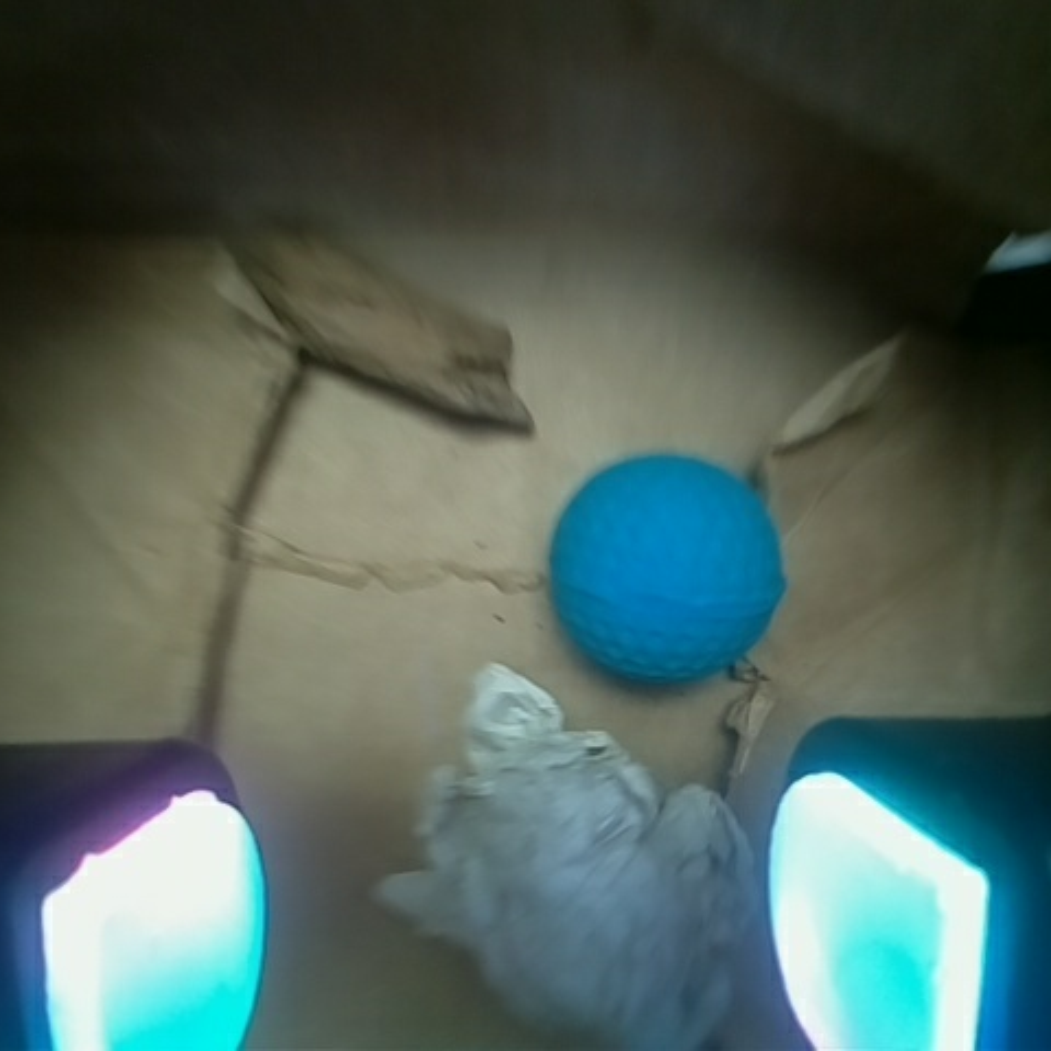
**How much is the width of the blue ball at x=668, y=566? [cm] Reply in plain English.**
To fit around the blue ball at x=668, y=566, the fingers should spread 3.7 cm.

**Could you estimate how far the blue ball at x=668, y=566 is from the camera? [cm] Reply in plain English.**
The estimated depth of the blue ball at x=668, y=566 from the camera is 10.9 cm.

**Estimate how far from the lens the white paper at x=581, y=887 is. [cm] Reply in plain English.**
Along the camera's viewing axis, the white paper at x=581, y=887 is 9.8 cm out.

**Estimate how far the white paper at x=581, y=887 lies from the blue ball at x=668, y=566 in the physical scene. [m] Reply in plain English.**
From the blue ball at x=668, y=566 to the white paper at x=581, y=887 it is 0.048 m.

